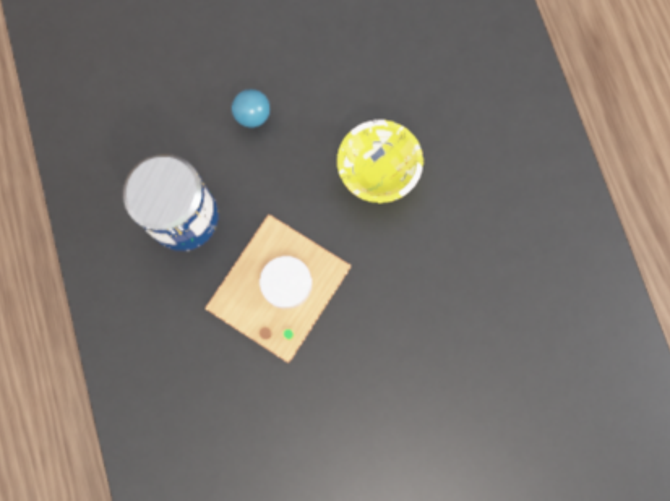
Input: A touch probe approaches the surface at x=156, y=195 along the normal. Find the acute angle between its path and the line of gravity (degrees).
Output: 0°
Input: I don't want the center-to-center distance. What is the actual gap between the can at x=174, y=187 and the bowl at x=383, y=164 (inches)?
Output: 5.2 in
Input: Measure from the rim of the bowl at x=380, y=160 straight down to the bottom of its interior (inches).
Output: 1.4 in
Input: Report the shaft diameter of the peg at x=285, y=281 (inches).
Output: 2.0 in
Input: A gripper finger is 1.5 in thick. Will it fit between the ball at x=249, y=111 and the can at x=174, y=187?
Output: yes
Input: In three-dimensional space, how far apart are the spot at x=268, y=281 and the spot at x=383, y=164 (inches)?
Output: 6.9 in
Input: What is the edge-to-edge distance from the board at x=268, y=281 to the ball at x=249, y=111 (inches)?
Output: 3.8 in
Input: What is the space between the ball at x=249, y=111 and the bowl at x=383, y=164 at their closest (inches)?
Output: 3.5 in
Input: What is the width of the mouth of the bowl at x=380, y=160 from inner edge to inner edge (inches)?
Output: 3.0 in
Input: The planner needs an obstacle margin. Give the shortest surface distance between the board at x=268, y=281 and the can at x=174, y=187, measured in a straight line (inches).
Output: 1.5 in
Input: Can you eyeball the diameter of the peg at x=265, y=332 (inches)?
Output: 0.5 in
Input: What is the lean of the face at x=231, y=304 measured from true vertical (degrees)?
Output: 90°
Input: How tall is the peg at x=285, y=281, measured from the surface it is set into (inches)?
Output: 0.7 in
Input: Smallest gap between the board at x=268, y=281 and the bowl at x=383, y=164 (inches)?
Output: 2.6 in
